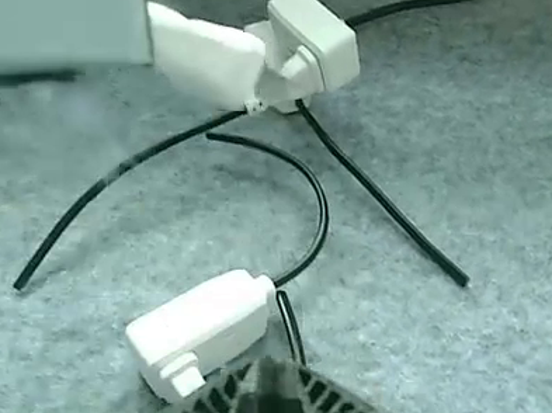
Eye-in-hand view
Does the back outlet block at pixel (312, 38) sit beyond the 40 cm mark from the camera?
No

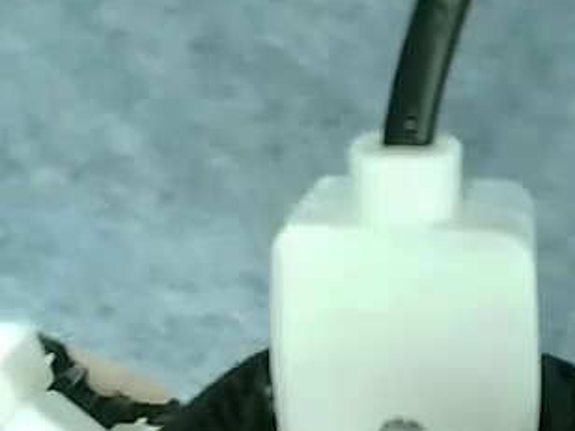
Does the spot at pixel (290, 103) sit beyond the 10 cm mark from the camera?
Yes

